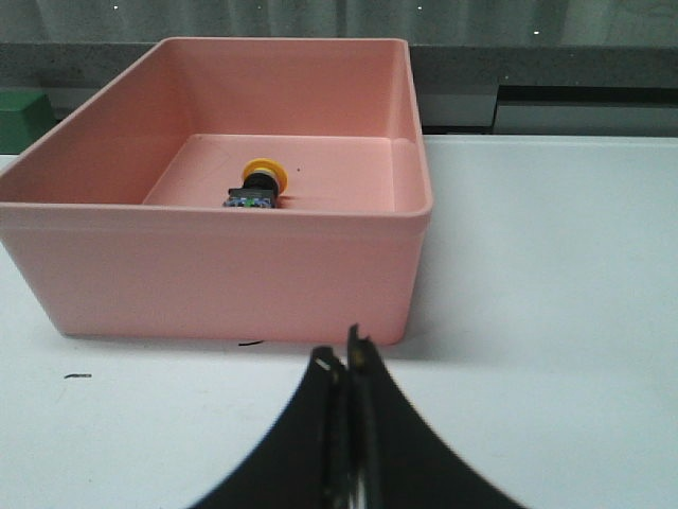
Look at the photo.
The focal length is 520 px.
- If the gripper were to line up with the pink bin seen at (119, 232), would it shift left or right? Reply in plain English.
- To line up with the pink bin seen at (119, 232), the gripper must shift left.
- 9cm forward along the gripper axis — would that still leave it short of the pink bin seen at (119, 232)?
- Yes
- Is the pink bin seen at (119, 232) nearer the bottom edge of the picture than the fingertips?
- No.
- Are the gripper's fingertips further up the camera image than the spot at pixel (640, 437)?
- Yes.
